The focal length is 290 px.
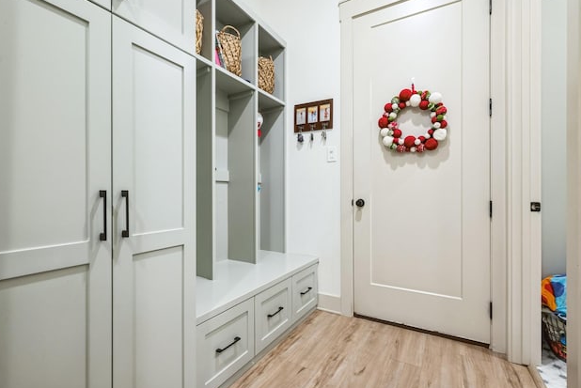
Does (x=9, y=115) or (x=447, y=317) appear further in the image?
(x=447, y=317)

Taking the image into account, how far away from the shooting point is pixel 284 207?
2411 mm

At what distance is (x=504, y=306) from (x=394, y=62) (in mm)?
1693

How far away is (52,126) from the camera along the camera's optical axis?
753mm

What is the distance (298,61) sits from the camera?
241 centimetres

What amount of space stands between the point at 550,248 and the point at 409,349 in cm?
130

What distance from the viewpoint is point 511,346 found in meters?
1.60

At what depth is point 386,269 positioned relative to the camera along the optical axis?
2047mm

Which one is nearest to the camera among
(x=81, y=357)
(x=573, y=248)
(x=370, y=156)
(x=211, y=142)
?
(x=573, y=248)

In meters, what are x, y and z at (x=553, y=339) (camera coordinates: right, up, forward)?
(1.49, -0.82, 1.64)

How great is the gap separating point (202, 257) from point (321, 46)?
1.84 m

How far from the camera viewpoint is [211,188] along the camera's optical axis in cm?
175

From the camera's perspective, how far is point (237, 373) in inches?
56.5

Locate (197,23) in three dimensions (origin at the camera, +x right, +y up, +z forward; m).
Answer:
(-0.53, 0.98, 1.64)

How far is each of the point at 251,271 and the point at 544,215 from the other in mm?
2115

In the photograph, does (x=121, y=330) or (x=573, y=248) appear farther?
(x=121, y=330)

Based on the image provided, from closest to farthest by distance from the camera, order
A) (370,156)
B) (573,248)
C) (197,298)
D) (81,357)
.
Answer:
1. (573,248)
2. (81,357)
3. (197,298)
4. (370,156)

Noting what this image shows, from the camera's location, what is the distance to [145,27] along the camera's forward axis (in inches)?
37.8

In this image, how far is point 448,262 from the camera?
186 cm

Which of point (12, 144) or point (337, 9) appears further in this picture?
point (337, 9)

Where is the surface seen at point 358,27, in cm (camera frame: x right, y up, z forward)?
(50, 123, 214)

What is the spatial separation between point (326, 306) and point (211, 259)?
40.8 inches

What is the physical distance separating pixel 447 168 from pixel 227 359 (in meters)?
1.70
